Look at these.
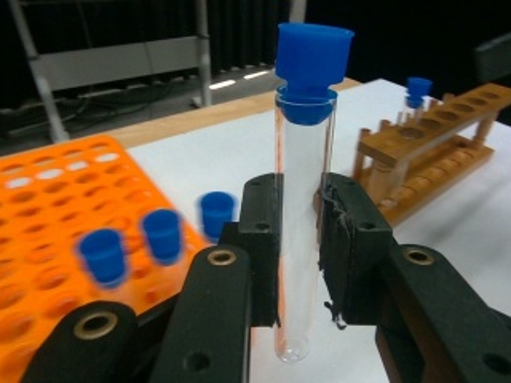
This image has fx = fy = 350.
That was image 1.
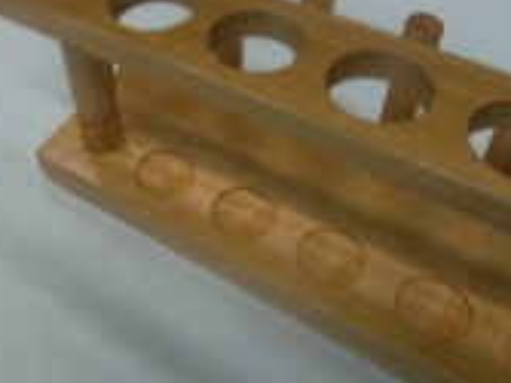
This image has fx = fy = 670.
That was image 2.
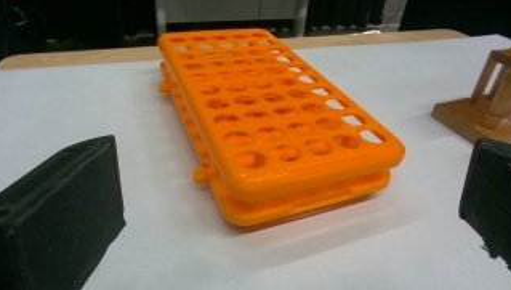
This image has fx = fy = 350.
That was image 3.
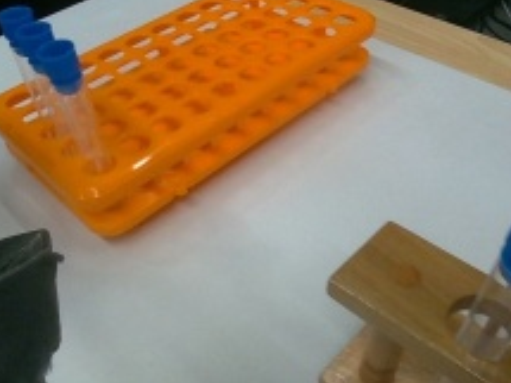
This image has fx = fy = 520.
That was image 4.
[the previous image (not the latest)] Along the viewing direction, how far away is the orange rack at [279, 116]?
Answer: 0.25 m.
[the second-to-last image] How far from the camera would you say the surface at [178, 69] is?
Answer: 0.30 m.
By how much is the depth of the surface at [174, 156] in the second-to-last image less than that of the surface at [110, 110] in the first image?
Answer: 1.65 m.
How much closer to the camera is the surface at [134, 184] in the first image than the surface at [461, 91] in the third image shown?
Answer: 0.15 m.
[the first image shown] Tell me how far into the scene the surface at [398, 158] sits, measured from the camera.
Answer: 0.24 m.
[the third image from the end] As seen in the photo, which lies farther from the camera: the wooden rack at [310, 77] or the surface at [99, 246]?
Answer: The surface at [99, 246].
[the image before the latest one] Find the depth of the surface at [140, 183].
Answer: 0.25 m.
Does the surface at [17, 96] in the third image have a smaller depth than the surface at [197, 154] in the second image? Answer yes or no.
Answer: No.
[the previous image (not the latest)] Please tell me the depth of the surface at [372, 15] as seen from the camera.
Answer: 2.57 m.
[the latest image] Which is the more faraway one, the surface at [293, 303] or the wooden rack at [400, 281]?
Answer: The surface at [293, 303].
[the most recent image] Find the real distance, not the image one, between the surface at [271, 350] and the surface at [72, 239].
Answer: 0.14 m.
